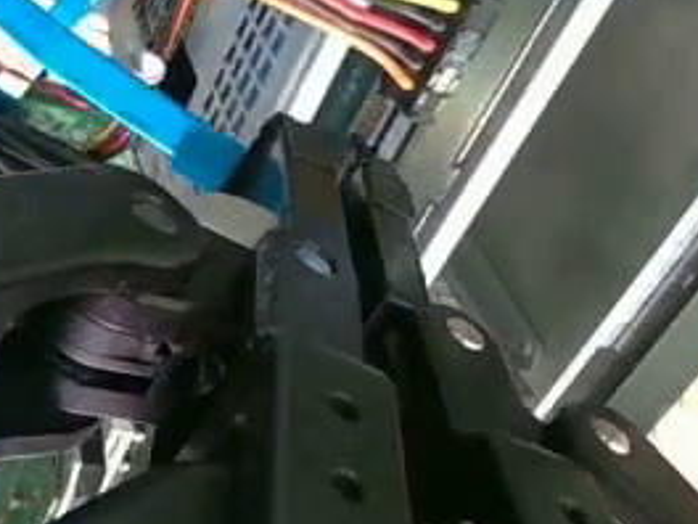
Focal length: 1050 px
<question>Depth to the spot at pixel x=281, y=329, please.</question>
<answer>4.0 inches.</answer>
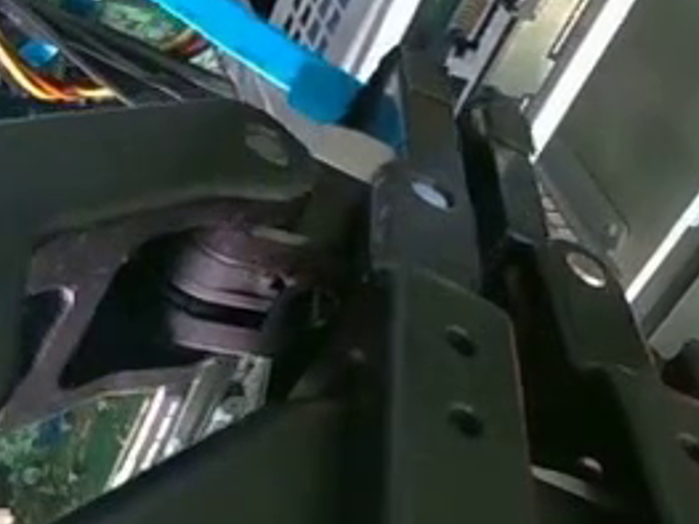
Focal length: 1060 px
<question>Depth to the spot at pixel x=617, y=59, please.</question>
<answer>11.1 inches.</answer>
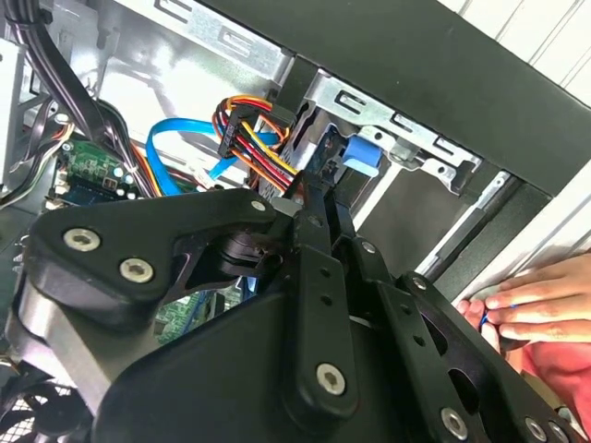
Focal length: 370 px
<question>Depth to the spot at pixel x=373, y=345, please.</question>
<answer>3.4 inches.</answer>
